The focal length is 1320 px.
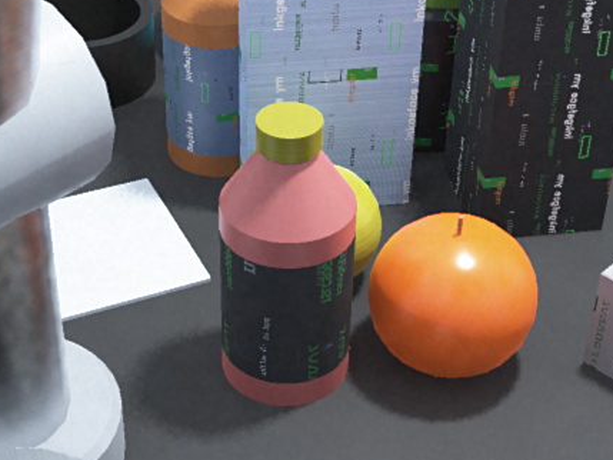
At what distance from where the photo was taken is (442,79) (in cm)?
78.7

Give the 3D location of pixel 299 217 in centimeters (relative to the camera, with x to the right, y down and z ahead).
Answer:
(-0.3, -0.5, 58.5)

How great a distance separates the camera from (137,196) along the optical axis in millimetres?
778

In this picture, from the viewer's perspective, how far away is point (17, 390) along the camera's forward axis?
0.549m

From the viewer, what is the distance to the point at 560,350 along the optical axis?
0.684 meters

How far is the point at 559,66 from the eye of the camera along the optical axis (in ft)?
2.271

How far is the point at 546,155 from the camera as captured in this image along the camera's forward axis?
726mm

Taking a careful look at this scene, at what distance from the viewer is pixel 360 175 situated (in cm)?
76.4

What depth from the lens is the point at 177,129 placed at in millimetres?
791

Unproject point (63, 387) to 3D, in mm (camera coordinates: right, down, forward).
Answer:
(-107, 70, 579)

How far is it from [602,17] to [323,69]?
0.147 m

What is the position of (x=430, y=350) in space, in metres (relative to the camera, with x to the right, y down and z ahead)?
(0.058, 0.057, 0.628)

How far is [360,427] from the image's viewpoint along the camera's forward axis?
25.05 inches
